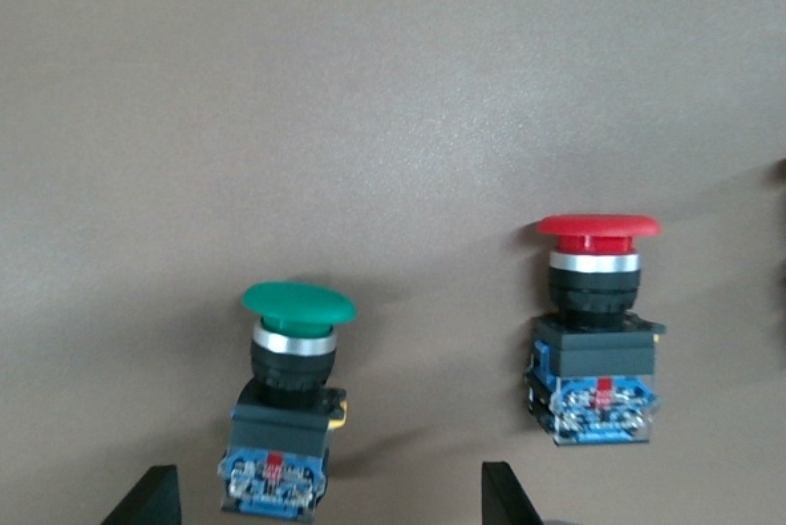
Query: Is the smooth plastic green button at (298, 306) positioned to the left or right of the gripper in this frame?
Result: left
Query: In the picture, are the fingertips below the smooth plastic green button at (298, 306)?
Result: yes
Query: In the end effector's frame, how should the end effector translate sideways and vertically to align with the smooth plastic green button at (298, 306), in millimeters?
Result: left by 11; up by 52
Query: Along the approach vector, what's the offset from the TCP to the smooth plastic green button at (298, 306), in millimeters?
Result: 11
